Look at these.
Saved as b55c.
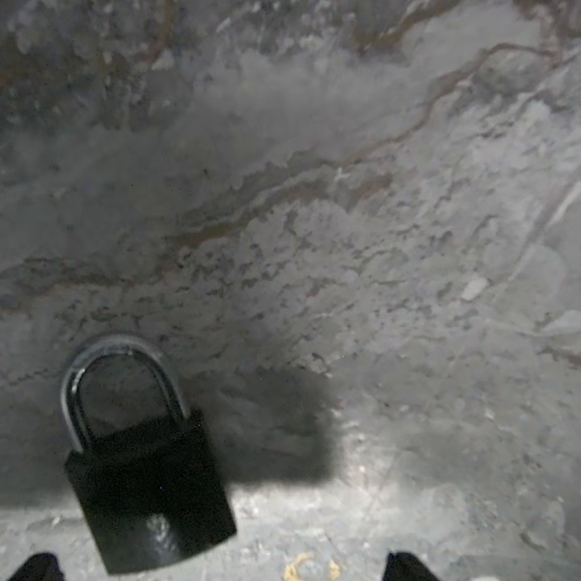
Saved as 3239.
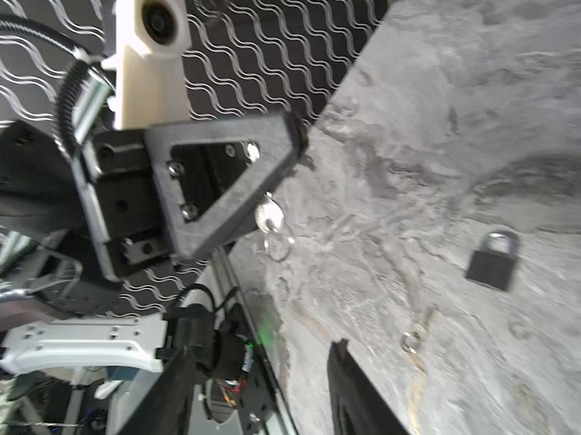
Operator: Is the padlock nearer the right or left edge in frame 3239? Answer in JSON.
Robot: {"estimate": "right"}
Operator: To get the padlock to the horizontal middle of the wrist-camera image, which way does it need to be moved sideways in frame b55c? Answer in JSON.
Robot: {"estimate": "right"}
